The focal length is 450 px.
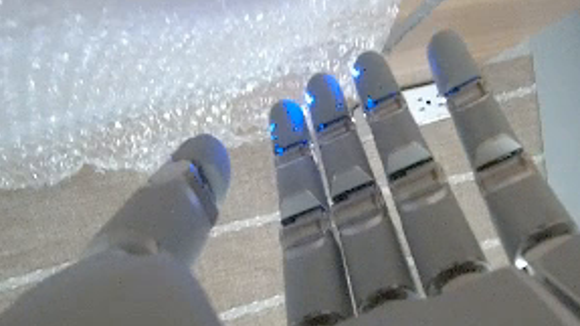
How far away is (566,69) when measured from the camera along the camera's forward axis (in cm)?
147.6

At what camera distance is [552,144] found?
1432mm

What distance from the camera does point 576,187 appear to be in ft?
4.725

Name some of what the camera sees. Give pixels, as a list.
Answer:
- bubble wrap (69, 19)

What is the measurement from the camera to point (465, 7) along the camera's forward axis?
1.086 feet

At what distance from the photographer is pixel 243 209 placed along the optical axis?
24.95 inches

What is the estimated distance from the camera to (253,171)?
2.102 feet

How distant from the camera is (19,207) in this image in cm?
58.8

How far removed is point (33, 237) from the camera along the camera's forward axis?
0.588 metres
